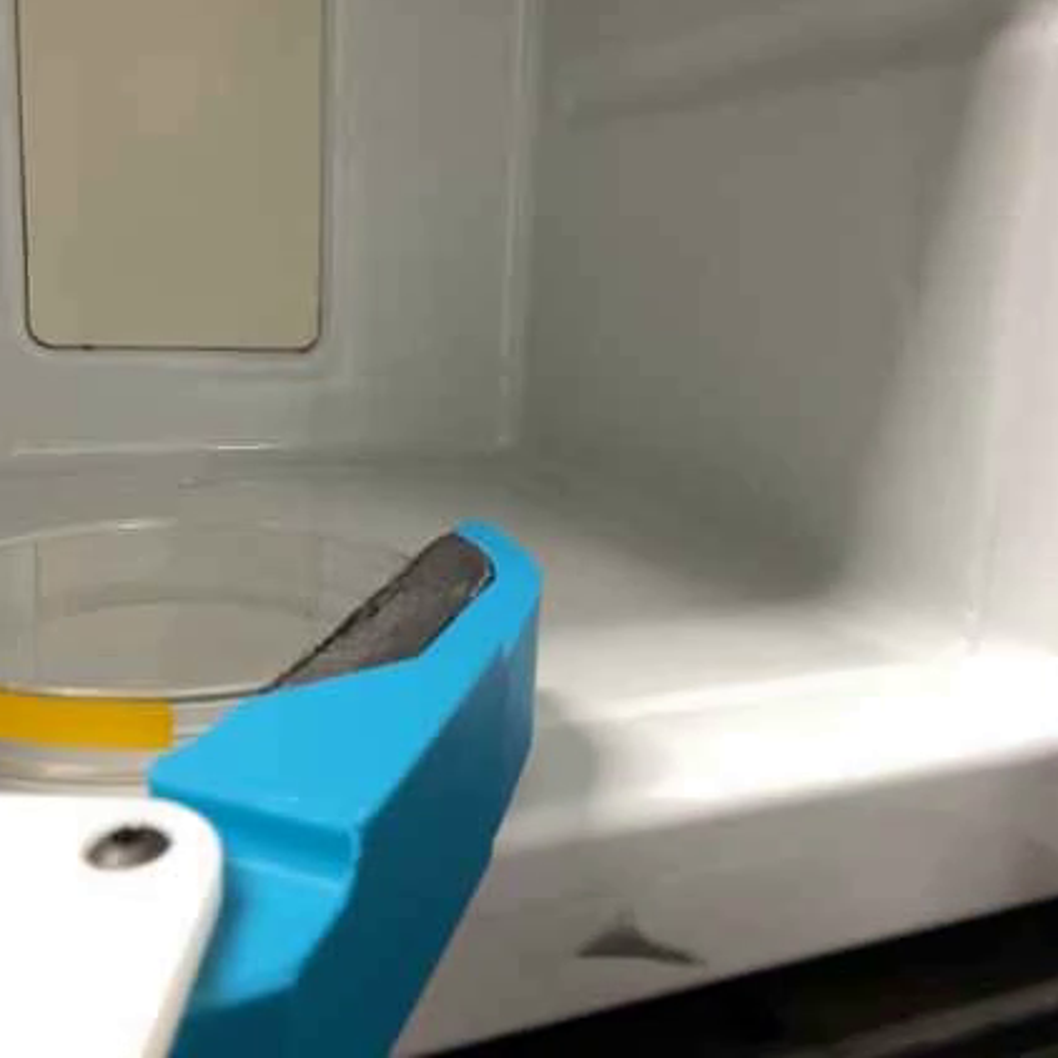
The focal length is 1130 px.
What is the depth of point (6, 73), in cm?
27.4
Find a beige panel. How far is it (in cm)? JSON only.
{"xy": [174, 104], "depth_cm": 29.1}
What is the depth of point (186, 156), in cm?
29.5
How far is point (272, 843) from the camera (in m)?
0.071
